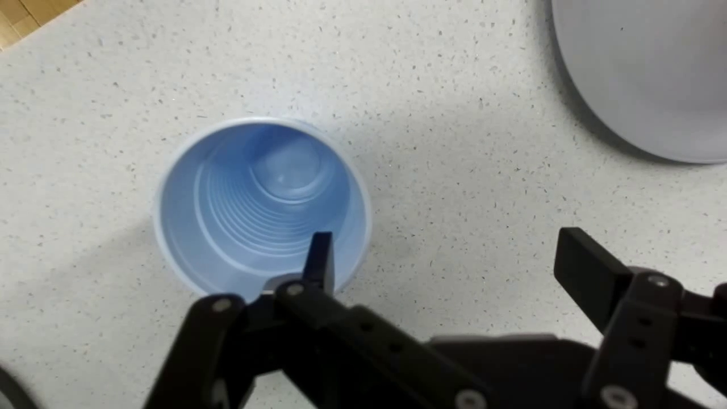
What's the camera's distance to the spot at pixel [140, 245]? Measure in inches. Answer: Approx. 12.0 inches
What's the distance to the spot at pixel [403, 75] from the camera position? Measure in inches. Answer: Approx. 10.8 inches
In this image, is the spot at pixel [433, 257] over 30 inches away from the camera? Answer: Nope
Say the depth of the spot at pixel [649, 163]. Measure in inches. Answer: Approx. 12.1 inches
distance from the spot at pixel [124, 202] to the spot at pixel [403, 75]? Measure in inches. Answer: Approx. 8.4 inches
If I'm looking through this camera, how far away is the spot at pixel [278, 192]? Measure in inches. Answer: Approx. 11.6 inches
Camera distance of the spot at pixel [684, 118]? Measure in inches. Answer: Approx. 11.5 inches
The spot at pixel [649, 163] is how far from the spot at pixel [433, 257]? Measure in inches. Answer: Approx. 6.8 inches
